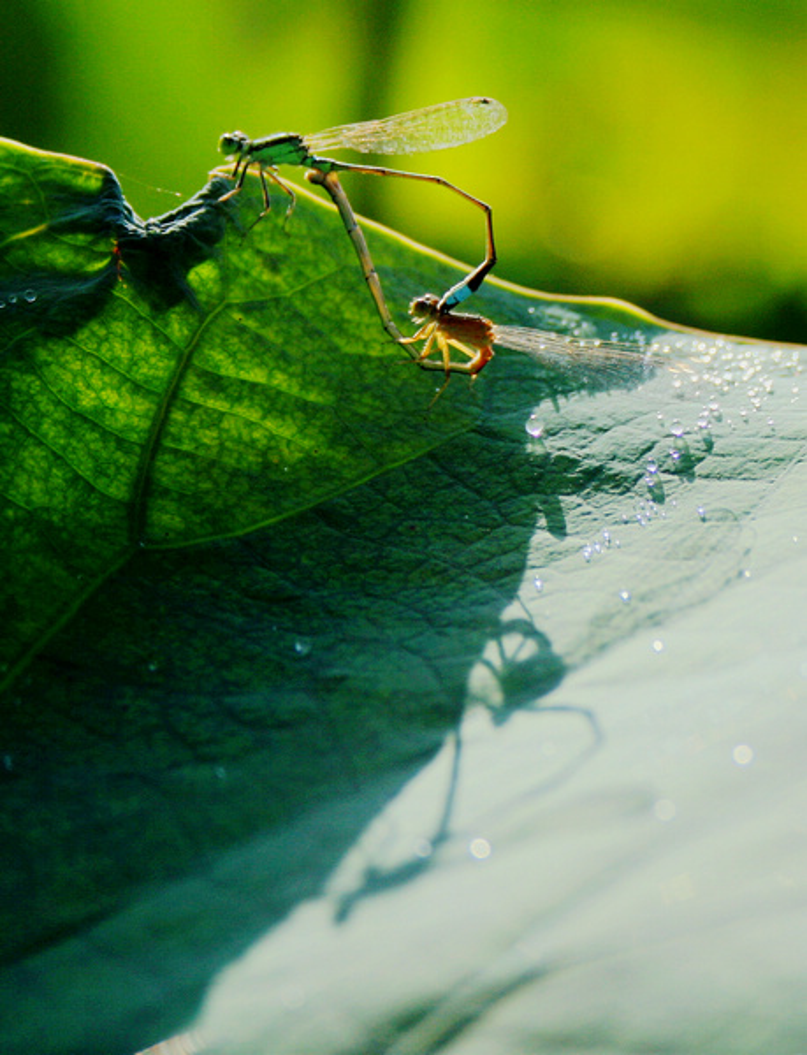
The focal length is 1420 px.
### What is the distance between the camera and the green damselfly?
roughly 4.6 in

